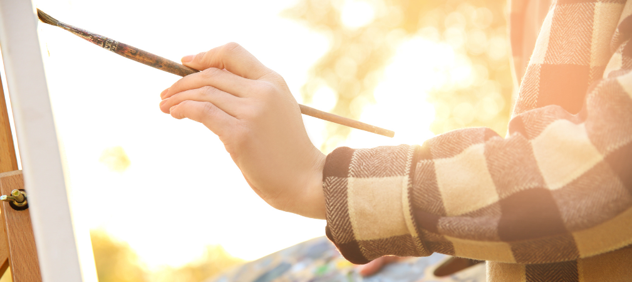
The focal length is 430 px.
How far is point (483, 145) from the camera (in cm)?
25.1
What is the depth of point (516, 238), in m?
0.233
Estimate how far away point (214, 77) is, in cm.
29.1
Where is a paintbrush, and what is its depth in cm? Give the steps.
Position in the image: (186, 69)
Opposite edges: (37, 16), (394, 135)
Apparent size = √((394 − 37)² + (135 − 16)²) = 376 px
Physical size ≈ 27.0 cm
Depth = focal length × physical size / apparent size = 430 × 27.0 / 376 = 30.9 cm
